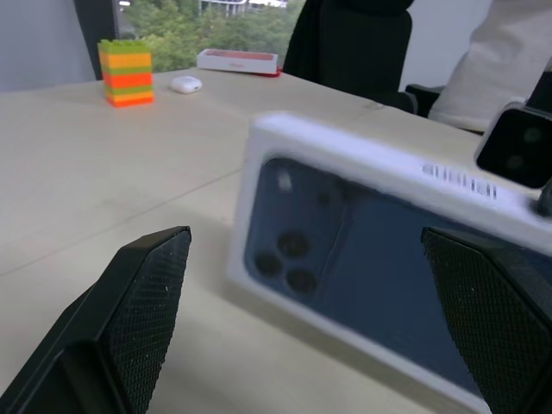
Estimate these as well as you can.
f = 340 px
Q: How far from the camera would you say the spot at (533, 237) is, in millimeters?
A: 121
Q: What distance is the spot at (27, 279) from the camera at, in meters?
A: 0.220
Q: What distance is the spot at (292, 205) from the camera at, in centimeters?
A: 16.3
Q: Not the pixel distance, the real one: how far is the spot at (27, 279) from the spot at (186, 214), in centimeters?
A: 12.3
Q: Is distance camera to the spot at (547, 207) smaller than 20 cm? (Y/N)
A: Y.
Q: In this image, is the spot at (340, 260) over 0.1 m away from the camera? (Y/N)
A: Y.
